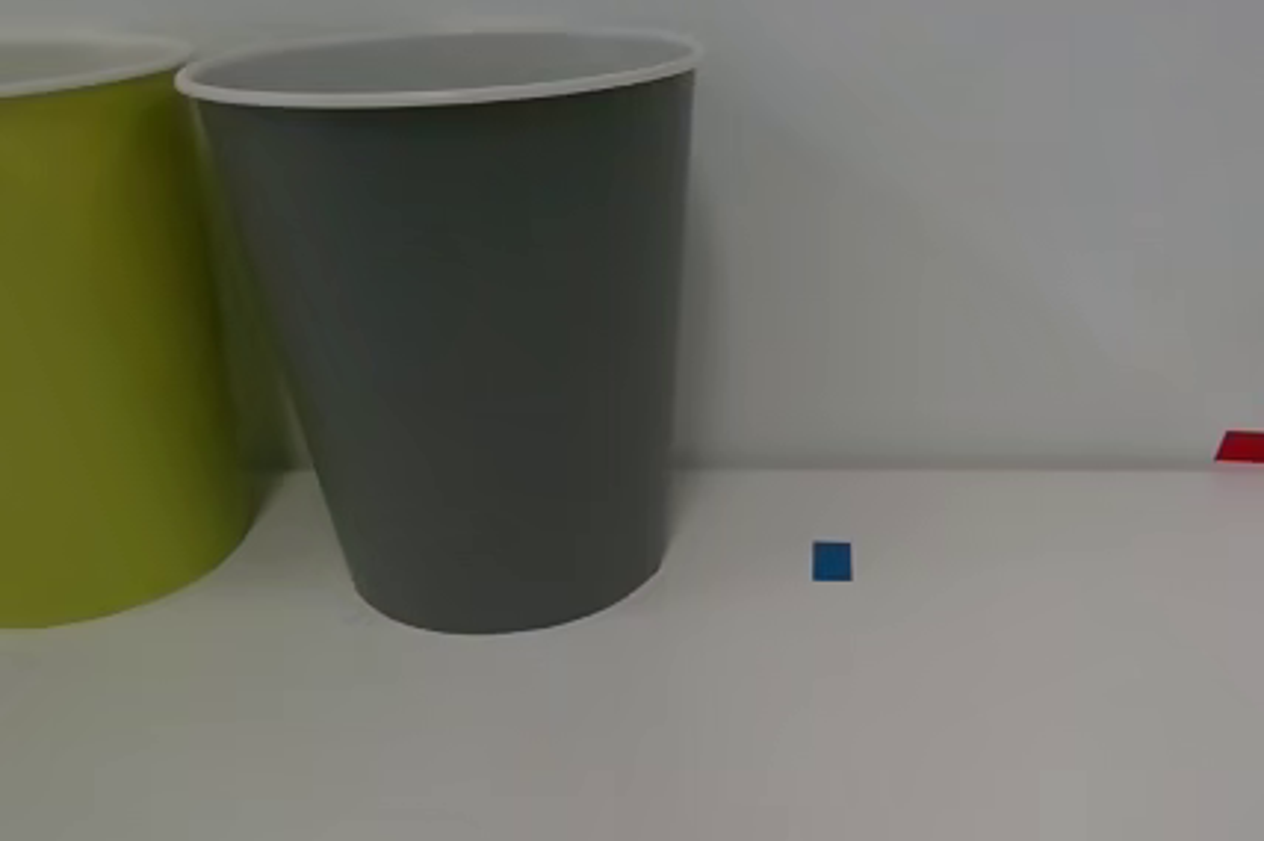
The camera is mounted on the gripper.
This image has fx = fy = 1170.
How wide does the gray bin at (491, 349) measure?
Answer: 0.170 metres
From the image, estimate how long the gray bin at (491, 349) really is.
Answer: It's about 0.281 metres long.
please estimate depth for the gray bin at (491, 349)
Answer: It's 0.437 metres away.
